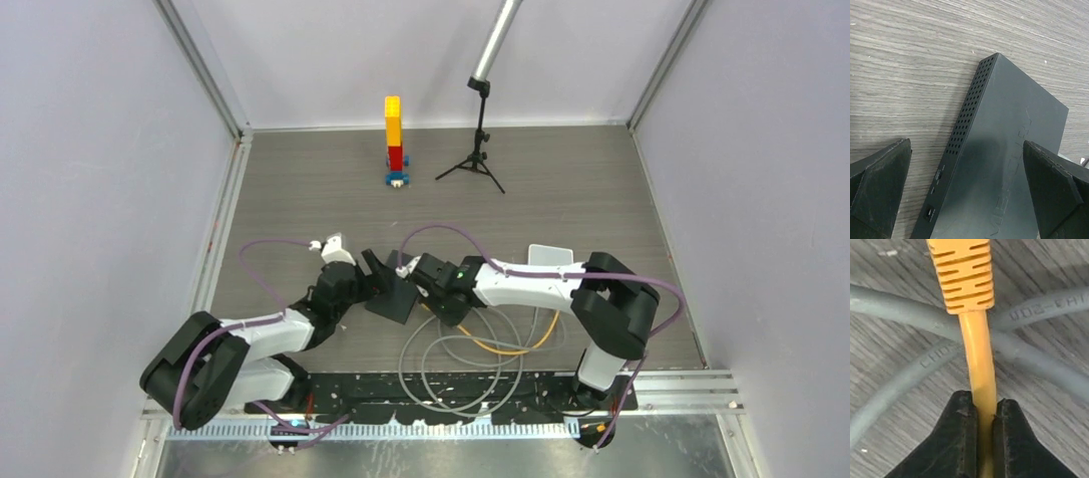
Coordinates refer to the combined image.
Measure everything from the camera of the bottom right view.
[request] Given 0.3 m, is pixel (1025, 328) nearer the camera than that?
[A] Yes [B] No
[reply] [A] Yes
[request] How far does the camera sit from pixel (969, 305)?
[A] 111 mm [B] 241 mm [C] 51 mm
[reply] [A] 111 mm
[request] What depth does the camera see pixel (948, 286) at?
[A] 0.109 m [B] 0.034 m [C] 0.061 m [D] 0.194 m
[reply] [A] 0.109 m
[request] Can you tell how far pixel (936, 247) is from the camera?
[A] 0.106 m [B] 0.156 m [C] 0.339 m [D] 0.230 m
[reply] [A] 0.106 m
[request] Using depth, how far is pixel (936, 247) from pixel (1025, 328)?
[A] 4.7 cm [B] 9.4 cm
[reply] [A] 4.7 cm
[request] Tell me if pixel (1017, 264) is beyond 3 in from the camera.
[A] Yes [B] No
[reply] [A] Yes
